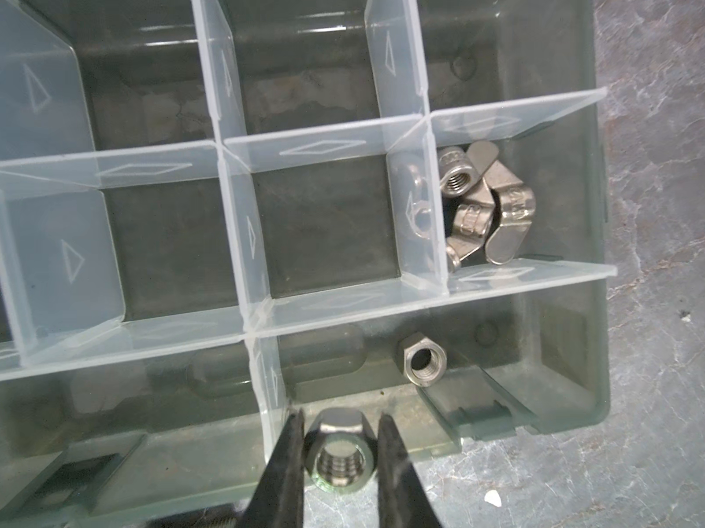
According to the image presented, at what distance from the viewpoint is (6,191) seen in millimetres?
92

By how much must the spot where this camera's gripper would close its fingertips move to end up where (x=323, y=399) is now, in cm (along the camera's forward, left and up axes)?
(6.8, 1.2, -2.1)

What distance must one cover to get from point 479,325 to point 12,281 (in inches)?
8.04

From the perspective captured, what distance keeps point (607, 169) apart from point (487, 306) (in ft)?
0.339

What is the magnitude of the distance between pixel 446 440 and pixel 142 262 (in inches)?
6.42

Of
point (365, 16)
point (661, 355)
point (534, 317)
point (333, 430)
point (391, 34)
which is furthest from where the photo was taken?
point (661, 355)

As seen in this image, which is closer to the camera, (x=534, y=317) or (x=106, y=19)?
(x=106, y=19)

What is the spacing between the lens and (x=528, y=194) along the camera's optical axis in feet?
0.496

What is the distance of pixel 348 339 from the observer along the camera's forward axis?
16.4 cm

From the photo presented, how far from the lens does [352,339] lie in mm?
164

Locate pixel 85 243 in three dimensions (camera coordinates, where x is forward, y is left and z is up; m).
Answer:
(0.124, 0.118, 0.008)

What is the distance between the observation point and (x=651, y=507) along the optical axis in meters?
0.209

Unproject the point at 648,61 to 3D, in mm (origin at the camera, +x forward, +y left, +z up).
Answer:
(177, -169, 109)

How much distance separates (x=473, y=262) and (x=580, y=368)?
0.212 feet

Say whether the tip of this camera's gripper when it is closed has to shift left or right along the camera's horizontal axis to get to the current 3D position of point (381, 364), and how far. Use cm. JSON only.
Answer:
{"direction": "right", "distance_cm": 2.1}

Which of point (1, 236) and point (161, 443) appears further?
point (161, 443)

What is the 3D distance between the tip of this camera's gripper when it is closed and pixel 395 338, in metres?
0.079

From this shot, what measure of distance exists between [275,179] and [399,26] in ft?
0.266

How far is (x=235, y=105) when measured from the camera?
4.86 inches

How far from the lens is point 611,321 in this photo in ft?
0.626

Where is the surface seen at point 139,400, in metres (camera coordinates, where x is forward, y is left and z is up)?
(0.150, 0.112, -0.067)

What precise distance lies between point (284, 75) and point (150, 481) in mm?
186

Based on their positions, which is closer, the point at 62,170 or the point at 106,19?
the point at 62,170

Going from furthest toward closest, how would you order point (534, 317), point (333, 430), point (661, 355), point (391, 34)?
1. point (661, 355)
2. point (534, 317)
3. point (391, 34)
4. point (333, 430)

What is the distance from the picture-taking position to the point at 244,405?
0.158m

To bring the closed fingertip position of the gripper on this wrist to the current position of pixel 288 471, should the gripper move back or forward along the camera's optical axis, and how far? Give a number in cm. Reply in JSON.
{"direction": "back", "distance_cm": 2.6}

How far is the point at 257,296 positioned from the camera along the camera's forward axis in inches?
4.69
